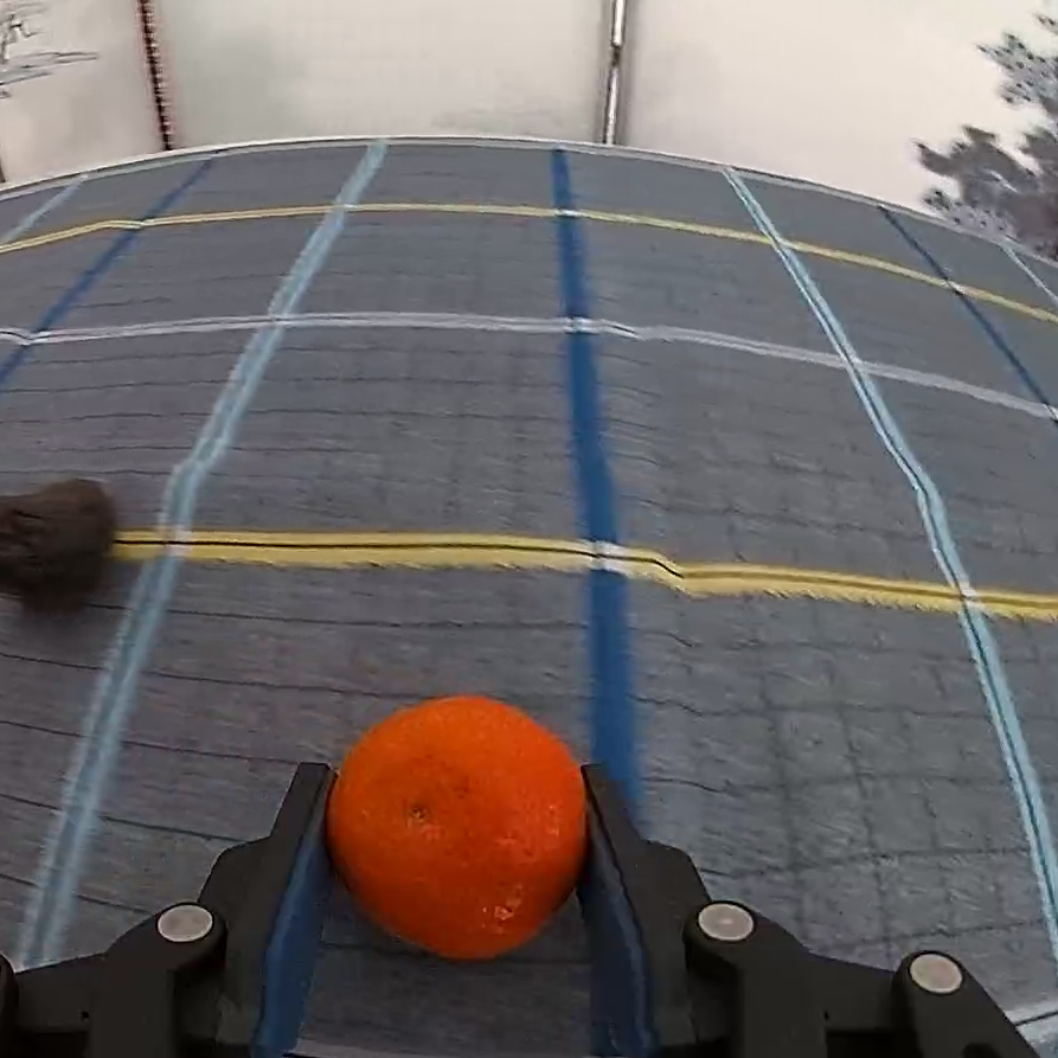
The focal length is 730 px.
the orange fruit at x=454, y=812 real width (centimeters)	3.7
the orange fruit at x=454, y=812 to the dark brown fruit at x=39, y=550 straight line (centimeters)	10.6
deeper object, the dark brown fruit at x=39, y=550 vs the orange fruit at x=454, y=812	dark brown fruit
